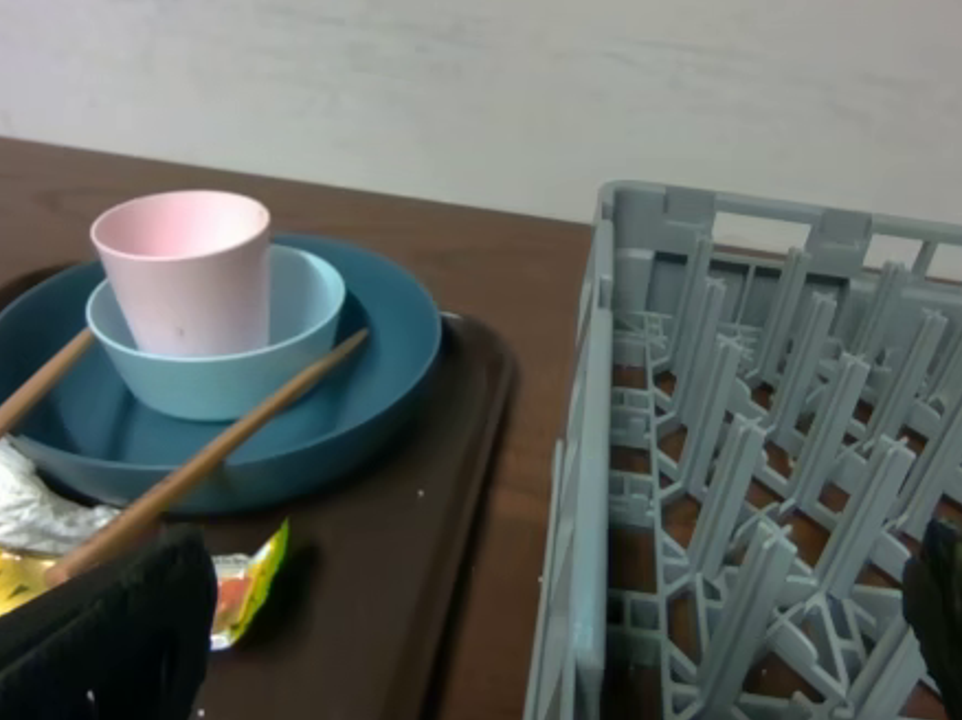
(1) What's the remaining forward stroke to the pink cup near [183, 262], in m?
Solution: That'd be 0.21 m.
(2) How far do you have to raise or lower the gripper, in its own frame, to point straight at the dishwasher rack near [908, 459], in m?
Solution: Shift 0.07 m down.
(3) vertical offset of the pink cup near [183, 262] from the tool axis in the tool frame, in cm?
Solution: It's 3 cm down.
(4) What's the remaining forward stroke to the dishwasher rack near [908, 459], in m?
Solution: That'd be 0.13 m.
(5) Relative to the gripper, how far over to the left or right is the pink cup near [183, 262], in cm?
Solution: 15 cm to the left, approximately.
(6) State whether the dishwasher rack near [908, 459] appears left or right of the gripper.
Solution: I'm going with right.
